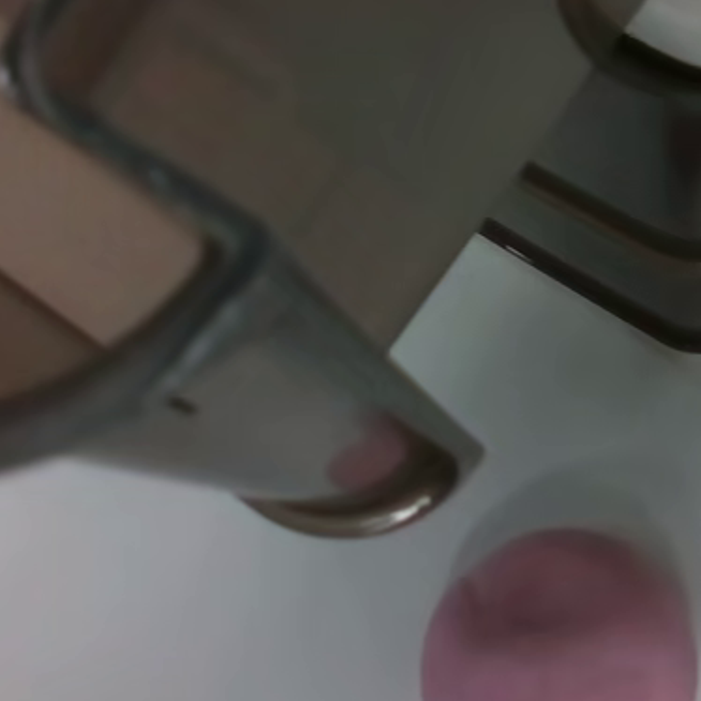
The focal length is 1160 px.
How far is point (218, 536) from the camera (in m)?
0.350
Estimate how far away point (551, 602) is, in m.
0.326
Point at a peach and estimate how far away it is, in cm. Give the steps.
Pixel: (557, 662)
Endpoints: (419, 676), (695, 649)
Size in the image = √((695 - 419)² + (676 - 649)²) = 277 px
True size ≈ 7.7 cm
Distance from the camera = focal length × true size / size in the image = 1160 × 7.7 / 277 = 32.2 cm
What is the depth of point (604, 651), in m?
0.320
